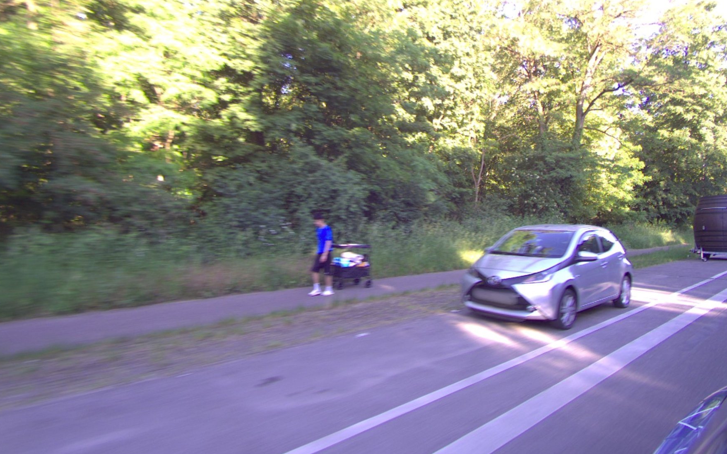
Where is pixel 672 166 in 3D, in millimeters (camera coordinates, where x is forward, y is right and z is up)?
(35342, 26480, 5033)

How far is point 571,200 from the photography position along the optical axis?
81.1 ft

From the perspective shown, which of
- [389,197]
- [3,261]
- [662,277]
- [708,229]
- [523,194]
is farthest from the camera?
[523,194]

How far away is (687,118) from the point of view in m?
35.4

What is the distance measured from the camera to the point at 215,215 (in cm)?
1077

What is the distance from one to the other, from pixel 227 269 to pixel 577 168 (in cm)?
2022

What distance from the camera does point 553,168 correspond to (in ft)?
73.7

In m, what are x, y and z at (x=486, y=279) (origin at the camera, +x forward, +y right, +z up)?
(6.25, 1.86, -0.76)

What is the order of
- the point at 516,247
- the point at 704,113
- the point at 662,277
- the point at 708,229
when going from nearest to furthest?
the point at 516,247 → the point at 662,277 → the point at 708,229 → the point at 704,113

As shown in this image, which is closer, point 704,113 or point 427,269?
point 427,269

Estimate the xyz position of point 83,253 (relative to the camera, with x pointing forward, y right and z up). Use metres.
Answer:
(7.72, -5.27, -0.49)

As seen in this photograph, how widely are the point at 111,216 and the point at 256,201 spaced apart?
12.6 ft

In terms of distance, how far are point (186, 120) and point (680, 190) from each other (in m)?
40.1

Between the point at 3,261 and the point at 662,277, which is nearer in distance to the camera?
the point at 3,261

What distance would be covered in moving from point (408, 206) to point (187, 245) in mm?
7503

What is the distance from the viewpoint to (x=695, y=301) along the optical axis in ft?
25.5

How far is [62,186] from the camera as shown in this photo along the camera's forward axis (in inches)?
308

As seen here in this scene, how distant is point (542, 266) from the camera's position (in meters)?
5.85

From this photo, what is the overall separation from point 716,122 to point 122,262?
1704 inches

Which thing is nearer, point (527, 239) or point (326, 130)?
point (527, 239)

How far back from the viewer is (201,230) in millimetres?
10086

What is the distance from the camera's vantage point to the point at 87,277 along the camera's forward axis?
279 inches

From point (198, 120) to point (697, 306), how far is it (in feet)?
39.7
